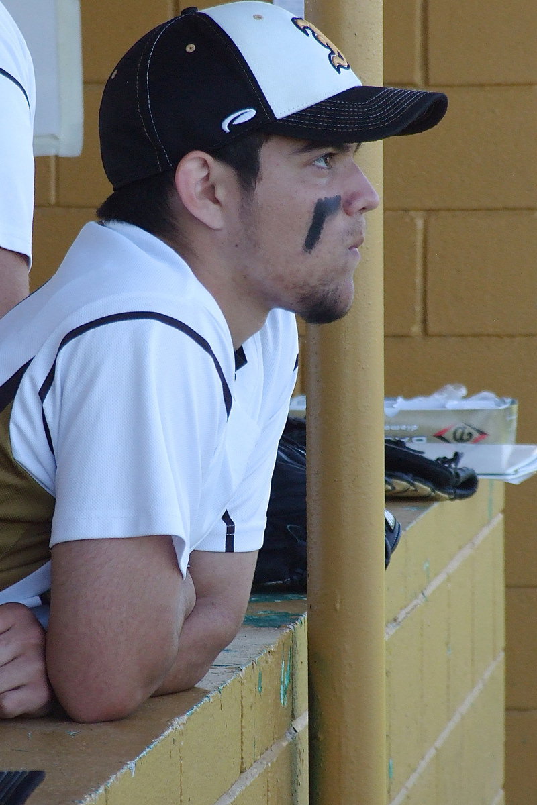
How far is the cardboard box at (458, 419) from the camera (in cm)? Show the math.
Edges: (384, 422), (517, 423)
Real size ≈ 10.4 cm
Apparent size = √((517 - 384)² + (423 - 422)²) = 133 px
Focal length ≈ 8120 px
Depth = focal length × real size / apparent size = 8120 × 10.4 / 133 = 634.9 cm
